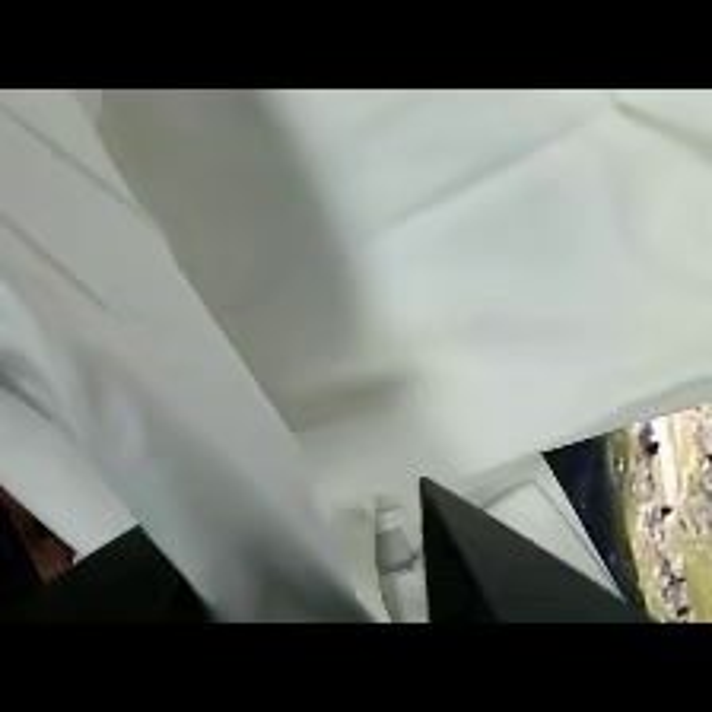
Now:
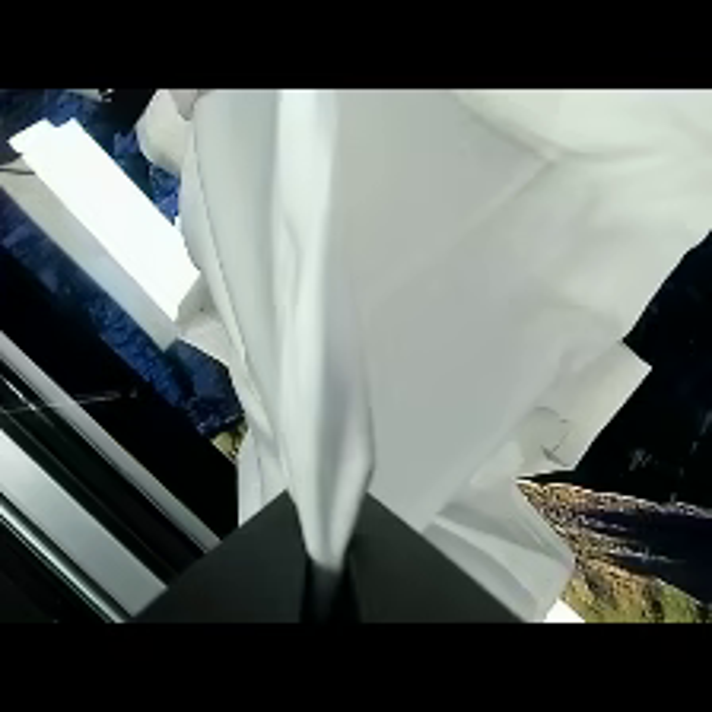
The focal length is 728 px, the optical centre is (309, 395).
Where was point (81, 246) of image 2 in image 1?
out of view
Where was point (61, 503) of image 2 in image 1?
out of view
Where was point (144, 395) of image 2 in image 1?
out of view
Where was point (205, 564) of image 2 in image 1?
on the gripper
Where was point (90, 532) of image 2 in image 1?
out of view
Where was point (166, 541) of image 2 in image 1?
out of view
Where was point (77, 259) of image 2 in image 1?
out of view
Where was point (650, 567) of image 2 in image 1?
out of view
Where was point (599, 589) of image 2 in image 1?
out of view
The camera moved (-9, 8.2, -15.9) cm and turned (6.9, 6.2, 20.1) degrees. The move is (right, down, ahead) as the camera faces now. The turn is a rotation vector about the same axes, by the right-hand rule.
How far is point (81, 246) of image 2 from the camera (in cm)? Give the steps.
Same point in image 1: out of view, so can't triangulate
Estimated depth ≈ 44.6 cm
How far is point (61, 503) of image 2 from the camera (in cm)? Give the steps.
Same point in image 1: out of view, so can't triangulate
Estimated depth ≈ 46.0 cm
